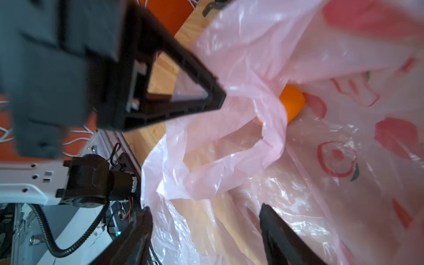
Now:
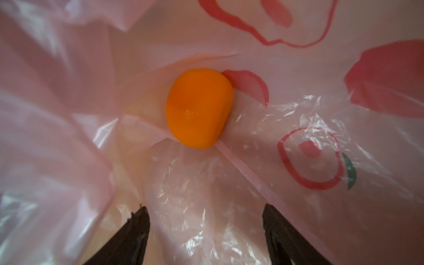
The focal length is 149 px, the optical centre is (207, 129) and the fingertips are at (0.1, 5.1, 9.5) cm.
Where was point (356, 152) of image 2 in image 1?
[364, 165]
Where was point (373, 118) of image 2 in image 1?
[381, 150]
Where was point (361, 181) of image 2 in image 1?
[359, 179]
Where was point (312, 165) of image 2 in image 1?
[335, 163]
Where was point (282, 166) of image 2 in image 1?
[316, 157]
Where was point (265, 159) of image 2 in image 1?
[305, 151]
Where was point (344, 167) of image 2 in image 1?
[353, 169]
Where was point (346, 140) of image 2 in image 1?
[361, 156]
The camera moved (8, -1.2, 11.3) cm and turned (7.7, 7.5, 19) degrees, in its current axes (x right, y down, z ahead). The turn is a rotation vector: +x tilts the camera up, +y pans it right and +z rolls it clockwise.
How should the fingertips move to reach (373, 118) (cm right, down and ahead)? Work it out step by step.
Same point in image 1: (381, 150)
Lens distortion: small
Corrected for the turn = (381, 150) rotated by (-7.7, -7.5, -19) degrees = (342, 118)
Parallax in x = 342 - 373 = -31 px
Pixels from centre = 342 - 207 = 135 px
Depth = (focal length * move right - pixels from centre * move ahead) / parallax = (149 * 8 - 135 * 11.3) / (-31) = (1192 - 1525.5) / (-31) = -333.5 / (-31) = 10.8 cm
Right of the camera = (x - centre x) * depth / focal length = (373 - 207) * 10.8 / 149 = 12.0 cm
Down from the camera = (y - centre y) * depth / focal length = (118 - 129) * 10.8 / 149 = -0.8 cm
Offset = (right, down, depth) - fingertips = (12.0, -0.8, 10.8) - (0.1, 5.1, 9.5) = (11.9, -5.9, 1.3) cm
Is that point where the fingertips would close? no
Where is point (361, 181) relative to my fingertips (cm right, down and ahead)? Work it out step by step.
Same point in image 1: (359, 179)
Lens distortion: small, but non-square pixels can throw off triangulation
Estimated depth ~ 11.4 cm
Right of the camera ~ 11.8 cm
Down from the camera ~ 3.7 cm
Offset = (right, down, depth) - fingertips = (11.8, 3.7, 11.4) - (0.1, 5.1, 9.5) = (11.7, -1.4, 1.9) cm
Is that point where the fingertips would close? no
